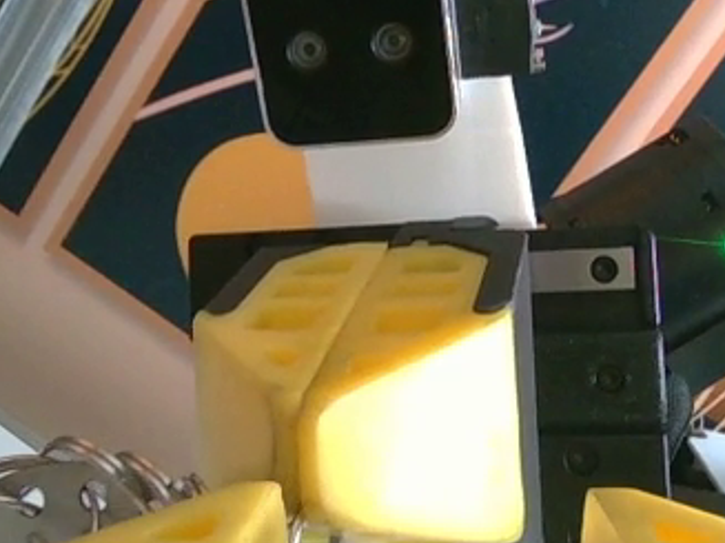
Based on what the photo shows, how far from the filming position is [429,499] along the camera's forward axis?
11.8 cm

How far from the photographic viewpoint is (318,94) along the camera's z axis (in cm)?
18.6

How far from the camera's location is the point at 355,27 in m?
0.179

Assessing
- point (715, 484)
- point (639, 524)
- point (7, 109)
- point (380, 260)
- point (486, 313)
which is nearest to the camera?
point (639, 524)

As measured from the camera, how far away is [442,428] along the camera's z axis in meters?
0.120

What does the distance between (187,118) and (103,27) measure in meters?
0.098

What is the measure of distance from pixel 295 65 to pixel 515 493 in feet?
0.331

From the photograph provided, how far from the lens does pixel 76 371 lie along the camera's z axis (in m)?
0.773

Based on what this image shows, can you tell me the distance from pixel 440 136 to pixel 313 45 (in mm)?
33

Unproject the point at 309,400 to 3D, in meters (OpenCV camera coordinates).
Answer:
(-0.006, 0.016, 0.111)

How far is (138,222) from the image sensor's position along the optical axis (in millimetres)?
733

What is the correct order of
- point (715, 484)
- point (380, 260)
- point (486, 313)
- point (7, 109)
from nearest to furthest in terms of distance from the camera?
point (486, 313) < point (380, 260) < point (715, 484) < point (7, 109)

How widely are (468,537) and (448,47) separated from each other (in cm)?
9.9

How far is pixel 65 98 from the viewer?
719 mm

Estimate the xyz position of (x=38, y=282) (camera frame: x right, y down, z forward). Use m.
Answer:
(-0.272, 0.008, 0.761)

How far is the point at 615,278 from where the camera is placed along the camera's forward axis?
0.615 ft

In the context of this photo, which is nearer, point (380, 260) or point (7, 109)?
point (380, 260)

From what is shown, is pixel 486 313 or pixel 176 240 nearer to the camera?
pixel 486 313

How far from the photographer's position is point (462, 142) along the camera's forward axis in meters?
0.199

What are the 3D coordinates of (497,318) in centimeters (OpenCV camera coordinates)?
(2.0, 0.7, 12.8)

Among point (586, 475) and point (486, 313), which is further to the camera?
point (586, 475)

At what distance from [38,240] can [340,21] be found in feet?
2.077
